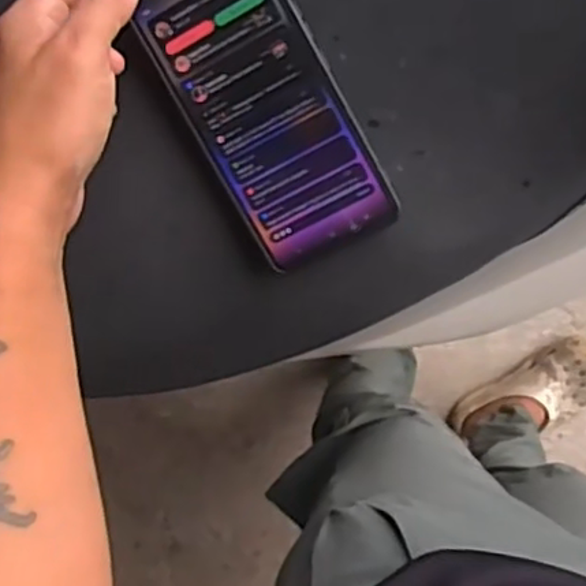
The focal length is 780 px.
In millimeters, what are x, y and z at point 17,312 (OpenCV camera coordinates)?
(-111, 7, 321)

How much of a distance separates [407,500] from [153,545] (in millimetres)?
839

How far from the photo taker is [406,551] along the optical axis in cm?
46.5

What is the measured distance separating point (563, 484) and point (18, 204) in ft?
2.002

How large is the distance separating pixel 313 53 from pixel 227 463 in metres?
0.982

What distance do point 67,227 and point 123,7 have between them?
0.100 meters

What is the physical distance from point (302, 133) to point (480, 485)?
30.9 cm

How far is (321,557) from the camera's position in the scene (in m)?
0.506

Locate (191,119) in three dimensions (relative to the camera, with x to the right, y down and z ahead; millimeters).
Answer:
(-51, -89, 391)

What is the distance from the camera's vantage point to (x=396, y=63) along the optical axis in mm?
373

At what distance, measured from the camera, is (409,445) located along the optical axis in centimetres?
59.8

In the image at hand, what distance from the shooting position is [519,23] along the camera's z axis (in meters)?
0.347

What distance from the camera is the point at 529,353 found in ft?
3.991

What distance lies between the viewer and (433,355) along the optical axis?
1245mm

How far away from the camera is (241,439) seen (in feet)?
4.154

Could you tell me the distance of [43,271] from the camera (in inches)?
13.02

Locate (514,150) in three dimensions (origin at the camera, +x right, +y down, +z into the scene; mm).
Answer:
(110, -70, 378)

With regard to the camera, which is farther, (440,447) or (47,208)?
(440,447)

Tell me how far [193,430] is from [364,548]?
0.820 meters
